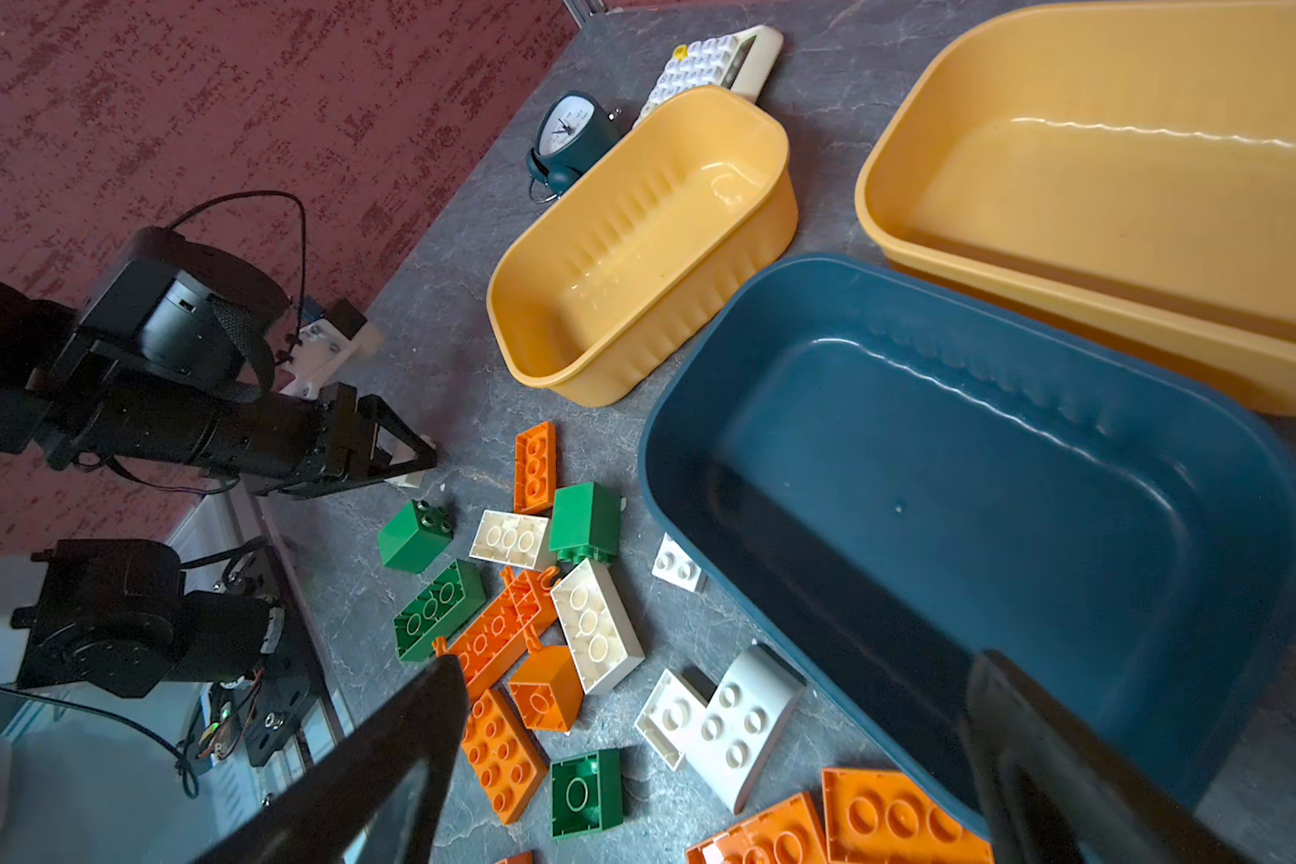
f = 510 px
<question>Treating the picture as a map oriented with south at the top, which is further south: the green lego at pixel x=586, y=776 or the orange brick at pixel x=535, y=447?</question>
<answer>the orange brick</answer>
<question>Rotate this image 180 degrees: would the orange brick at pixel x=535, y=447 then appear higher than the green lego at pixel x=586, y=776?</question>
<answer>no</answer>
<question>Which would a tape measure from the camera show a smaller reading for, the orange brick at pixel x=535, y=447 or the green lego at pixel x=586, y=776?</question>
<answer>the green lego</answer>
